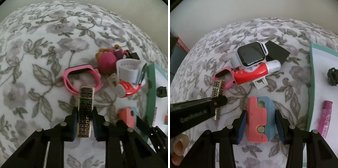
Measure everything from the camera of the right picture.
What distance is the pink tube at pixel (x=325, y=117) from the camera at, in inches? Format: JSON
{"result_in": 3.0}
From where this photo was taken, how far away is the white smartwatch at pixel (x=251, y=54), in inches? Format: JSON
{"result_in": 4.1}
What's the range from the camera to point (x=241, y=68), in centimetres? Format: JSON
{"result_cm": 11.8}
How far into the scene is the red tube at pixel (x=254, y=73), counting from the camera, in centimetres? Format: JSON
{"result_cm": 11.4}
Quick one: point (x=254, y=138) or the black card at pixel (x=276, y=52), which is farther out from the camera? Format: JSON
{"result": "black card at pixel (x=276, y=52)"}
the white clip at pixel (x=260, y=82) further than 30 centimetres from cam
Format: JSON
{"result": false}
